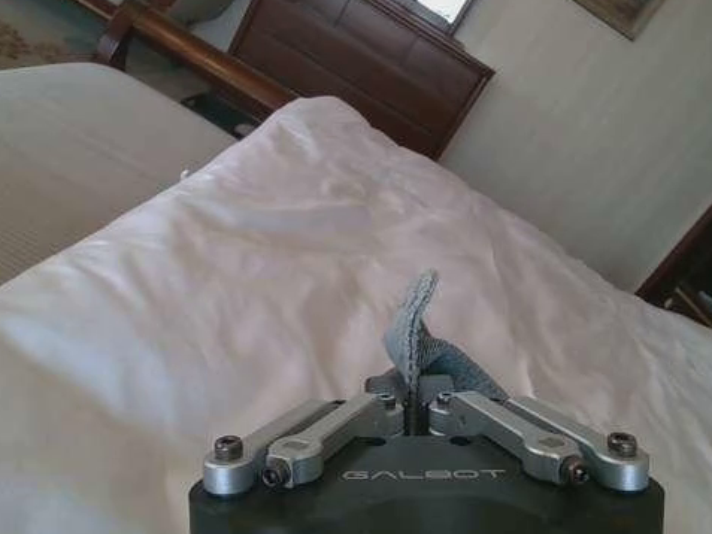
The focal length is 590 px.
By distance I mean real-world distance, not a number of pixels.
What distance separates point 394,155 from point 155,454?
104.7 cm

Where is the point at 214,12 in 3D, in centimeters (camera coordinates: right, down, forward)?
(-73.9, -133.0, 304.6)

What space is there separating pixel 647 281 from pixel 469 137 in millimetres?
1412

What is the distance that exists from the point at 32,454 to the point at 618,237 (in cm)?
366.1

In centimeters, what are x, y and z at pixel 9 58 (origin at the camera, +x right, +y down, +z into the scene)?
(-130.1, -78.4, 221.3)

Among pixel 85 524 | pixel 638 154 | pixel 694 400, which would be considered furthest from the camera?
pixel 638 154

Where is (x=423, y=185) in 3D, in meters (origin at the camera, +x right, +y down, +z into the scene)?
(0.140, -0.169, 1.216)

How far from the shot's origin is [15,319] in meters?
0.37

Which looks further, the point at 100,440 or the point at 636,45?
the point at 636,45

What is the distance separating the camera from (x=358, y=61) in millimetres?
2799

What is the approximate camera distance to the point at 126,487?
12.28 inches

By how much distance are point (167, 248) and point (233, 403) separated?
16.5 centimetres

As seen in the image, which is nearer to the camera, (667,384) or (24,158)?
(24,158)

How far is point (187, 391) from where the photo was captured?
0.40m

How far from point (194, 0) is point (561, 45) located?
6.259ft

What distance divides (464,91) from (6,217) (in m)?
2.40

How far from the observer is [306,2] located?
8.907ft

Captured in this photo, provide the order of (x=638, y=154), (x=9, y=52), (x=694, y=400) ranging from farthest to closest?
1. (x=638, y=154)
2. (x=9, y=52)
3. (x=694, y=400)

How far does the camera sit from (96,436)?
12.94 inches

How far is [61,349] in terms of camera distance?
365 millimetres

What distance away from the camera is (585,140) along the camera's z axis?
3.29m

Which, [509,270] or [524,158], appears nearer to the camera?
[509,270]

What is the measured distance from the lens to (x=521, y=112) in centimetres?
327.0
